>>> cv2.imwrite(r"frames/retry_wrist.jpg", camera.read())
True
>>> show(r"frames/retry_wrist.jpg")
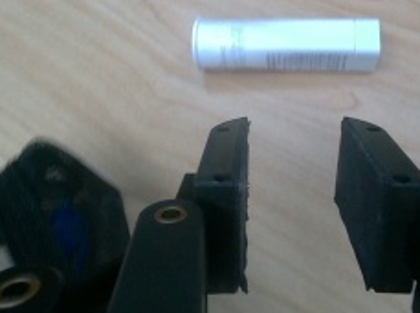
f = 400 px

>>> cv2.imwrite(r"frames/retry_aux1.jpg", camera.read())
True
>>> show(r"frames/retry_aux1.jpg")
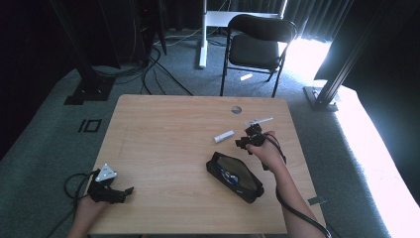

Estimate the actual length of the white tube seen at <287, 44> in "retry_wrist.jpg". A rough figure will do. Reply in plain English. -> Estimated 9 cm.
